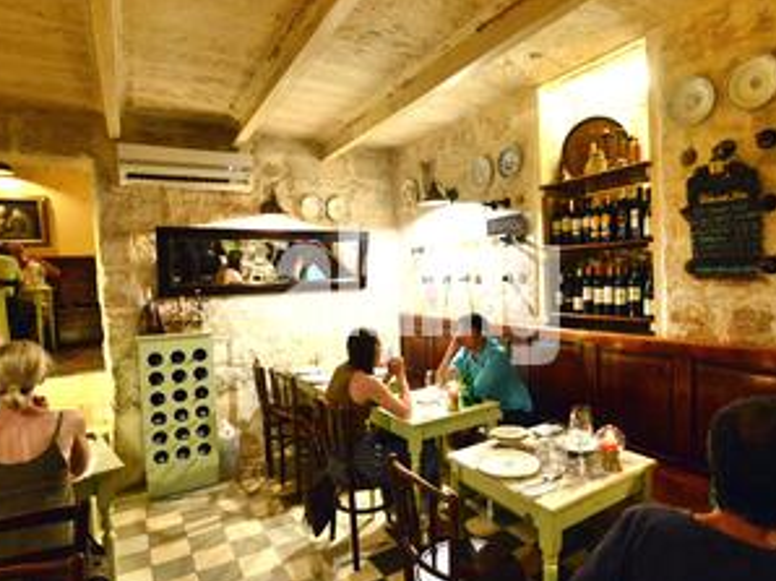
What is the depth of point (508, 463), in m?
2.56
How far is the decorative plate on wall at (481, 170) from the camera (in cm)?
502.3
